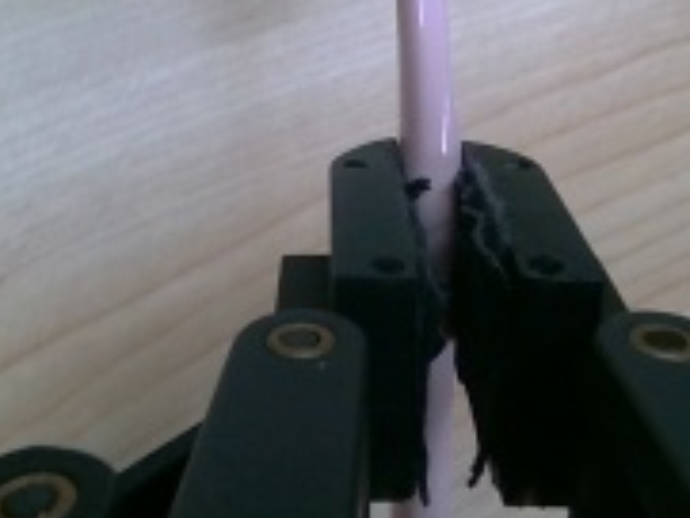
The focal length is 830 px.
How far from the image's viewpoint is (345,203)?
0.091 metres

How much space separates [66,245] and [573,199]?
0.330ft

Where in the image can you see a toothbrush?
[421,9]

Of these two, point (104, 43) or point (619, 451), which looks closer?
point (619, 451)

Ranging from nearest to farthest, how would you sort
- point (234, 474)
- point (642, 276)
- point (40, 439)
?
1. point (234, 474)
2. point (40, 439)
3. point (642, 276)

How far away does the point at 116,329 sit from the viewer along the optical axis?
15.0 centimetres

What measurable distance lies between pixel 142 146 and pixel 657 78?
109 millimetres

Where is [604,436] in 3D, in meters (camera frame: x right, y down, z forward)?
(0.023, 0.015, 0.074)

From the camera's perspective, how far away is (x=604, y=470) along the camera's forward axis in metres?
0.075

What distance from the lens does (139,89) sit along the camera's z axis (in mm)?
152

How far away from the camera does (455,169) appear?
3.85 inches

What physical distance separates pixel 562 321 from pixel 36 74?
4.30 inches

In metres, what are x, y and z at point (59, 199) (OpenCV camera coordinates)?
(-0.051, -0.011, 0.148)

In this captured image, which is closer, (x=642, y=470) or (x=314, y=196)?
(x=642, y=470)

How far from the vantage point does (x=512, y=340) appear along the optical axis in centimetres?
8.1

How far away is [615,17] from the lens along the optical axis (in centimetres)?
17.4

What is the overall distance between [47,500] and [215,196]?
0.097 m

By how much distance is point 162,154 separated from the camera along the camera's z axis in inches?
6.00
